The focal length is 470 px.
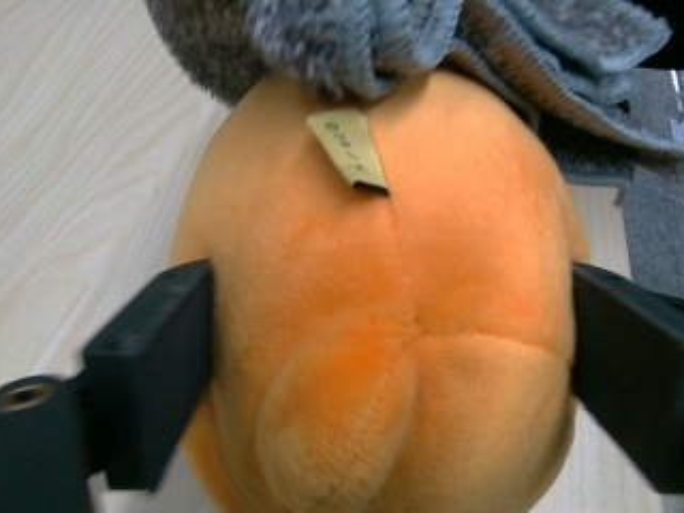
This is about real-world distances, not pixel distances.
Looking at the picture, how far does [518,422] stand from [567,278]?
0.028m

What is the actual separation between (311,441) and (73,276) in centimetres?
17.5

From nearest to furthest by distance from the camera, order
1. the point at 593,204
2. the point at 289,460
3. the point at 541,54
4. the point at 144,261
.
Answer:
the point at 289,460 < the point at 541,54 < the point at 144,261 < the point at 593,204

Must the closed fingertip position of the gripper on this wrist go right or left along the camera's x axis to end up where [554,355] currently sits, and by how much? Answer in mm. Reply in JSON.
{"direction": "right", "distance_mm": 26}

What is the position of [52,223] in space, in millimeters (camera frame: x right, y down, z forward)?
(-138, -16, 220)

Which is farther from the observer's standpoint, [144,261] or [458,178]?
[144,261]

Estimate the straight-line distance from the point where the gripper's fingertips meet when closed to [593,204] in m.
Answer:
0.168

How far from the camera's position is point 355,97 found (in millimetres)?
87

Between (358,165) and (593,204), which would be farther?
(593,204)

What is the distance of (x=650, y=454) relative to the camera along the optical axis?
68 millimetres

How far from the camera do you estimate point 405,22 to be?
0.095m

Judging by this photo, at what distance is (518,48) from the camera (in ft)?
0.382

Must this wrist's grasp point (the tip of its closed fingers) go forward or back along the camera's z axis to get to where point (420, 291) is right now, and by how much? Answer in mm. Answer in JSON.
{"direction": "back", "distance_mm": 39}

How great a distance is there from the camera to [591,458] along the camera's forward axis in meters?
0.159

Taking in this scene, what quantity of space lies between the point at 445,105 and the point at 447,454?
6.0cm

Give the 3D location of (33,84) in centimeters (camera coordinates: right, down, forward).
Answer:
(-19.0, -10.6, 28.4)

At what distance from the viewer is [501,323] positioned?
0.074 m

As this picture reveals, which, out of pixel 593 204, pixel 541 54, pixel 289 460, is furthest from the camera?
pixel 593 204

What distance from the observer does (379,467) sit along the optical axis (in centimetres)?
6.9

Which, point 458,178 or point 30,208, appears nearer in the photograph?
point 458,178

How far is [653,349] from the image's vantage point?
6.7cm

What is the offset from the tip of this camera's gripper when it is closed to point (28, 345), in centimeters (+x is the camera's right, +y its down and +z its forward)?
(-13.5, 2.8, 7.1)

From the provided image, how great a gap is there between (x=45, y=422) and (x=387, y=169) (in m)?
0.060

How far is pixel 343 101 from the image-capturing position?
3.43 inches

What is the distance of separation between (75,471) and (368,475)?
0.129 feet

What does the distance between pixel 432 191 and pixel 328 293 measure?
0.080ft

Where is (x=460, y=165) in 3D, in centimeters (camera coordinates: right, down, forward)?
(2.0, -1.6, 7.9)
